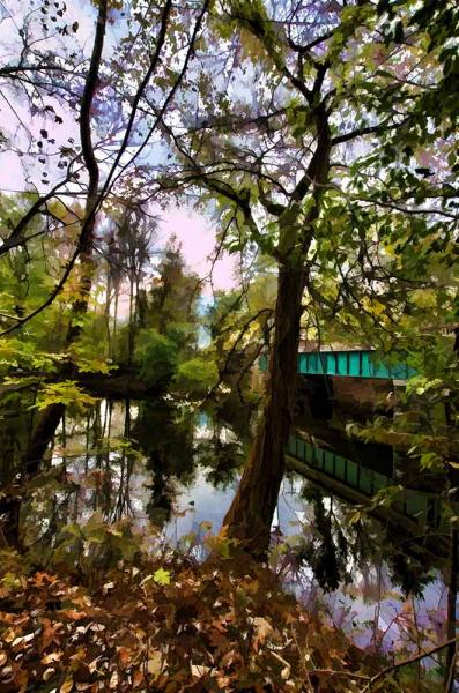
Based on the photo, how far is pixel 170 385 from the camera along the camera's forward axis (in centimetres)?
1855

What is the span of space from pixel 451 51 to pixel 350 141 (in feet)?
13.4

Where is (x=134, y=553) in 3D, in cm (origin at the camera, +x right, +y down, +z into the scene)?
(-83, 182, 347)

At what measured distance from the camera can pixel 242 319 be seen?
529 centimetres

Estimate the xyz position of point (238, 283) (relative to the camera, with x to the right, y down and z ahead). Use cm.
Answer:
(12, -81, 511)

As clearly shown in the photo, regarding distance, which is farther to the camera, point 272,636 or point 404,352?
point 404,352

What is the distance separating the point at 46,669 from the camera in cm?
194

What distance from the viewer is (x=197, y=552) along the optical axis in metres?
4.23

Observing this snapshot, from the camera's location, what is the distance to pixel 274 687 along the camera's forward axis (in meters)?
1.90

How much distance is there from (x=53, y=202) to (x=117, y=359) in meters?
16.7

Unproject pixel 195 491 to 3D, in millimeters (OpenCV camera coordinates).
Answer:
(-766, 3314, 9047)

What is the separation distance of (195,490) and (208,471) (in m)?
1.61

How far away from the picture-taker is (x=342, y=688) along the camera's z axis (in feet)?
6.31

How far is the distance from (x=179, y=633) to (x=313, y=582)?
3.04 metres

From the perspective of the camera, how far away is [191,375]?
16.3 metres

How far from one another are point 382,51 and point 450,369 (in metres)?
2.12

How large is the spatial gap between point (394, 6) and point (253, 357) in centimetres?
343

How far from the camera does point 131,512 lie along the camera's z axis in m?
6.38

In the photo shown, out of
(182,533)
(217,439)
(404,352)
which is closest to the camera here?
(404,352)

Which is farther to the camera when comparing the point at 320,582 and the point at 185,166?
the point at 320,582

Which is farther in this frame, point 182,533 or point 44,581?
point 182,533

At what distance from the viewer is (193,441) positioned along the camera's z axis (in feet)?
47.3

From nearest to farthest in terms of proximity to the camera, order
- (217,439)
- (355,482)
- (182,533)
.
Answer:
(182,533) → (355,482) → (217,439)
